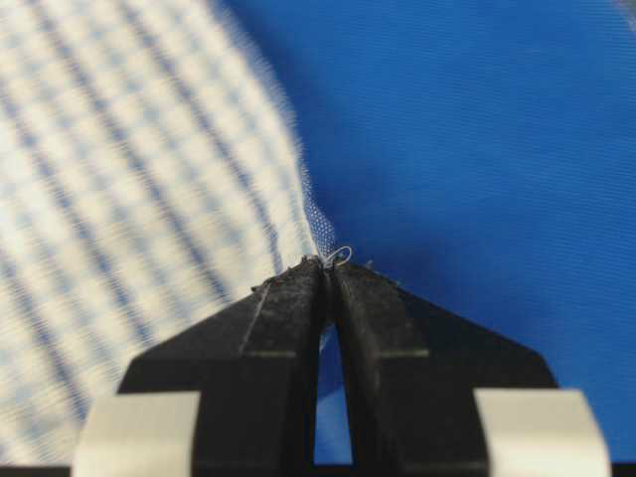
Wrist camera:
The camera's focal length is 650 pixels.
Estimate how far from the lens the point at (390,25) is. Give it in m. Approx. 0.223 m.
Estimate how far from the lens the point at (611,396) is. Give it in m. Approx. 0.195 m.
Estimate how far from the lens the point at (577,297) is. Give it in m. Approx. 0.200 m.
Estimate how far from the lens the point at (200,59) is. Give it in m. Approx. 0.224 m.
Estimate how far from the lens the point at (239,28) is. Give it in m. Approx. 0.224 m.
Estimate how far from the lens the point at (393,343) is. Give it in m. Approx. 0.093 m.
